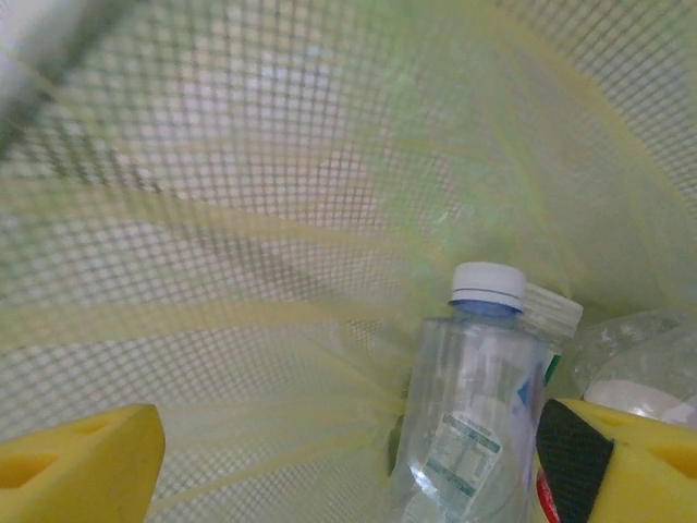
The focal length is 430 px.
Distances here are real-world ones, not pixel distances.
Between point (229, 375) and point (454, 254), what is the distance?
10.8 centimetres

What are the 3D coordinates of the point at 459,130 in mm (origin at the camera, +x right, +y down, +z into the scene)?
(31, -36, 116)

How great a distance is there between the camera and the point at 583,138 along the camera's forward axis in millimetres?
119

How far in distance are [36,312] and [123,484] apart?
0.041 meters

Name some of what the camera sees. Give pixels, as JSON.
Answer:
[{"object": "clear bottle", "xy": [472, 404]}]

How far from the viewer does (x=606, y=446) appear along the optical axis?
7.0 centimetres

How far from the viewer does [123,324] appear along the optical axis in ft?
0.344

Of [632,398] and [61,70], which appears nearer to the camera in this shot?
[61,70]

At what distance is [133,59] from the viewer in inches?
3.04

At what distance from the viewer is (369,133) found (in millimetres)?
109

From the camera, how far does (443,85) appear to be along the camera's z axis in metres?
0.101

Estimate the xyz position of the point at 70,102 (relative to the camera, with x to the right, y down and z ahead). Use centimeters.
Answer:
(-5.0, -2.9, 7.7)

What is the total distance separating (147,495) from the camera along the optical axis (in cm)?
8.7

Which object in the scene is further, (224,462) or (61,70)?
(224,462)

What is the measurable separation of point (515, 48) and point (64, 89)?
91 millimetres

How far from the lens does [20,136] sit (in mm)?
77

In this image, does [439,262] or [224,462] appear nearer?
[224,462]

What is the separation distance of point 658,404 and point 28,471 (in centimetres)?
17.3
